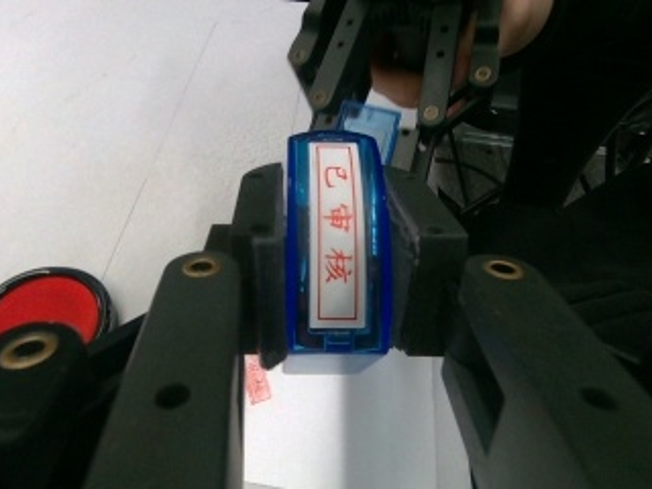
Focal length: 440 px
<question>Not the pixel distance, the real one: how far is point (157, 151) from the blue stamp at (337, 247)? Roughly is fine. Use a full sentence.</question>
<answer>A straight line from point (157, 151) to the blue stamp at (337, 247) would be 26 cm long.</answer>
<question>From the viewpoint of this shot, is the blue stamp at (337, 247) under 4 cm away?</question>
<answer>nope</answer>
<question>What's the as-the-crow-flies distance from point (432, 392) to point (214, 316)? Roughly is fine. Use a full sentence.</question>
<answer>distance from point (432, 392) to point (214, 316) is roughly 19 cm</answer>
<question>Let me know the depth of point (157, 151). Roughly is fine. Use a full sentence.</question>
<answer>From where the picture was taken, point (157, 151) is about 31 cm away.</answer>
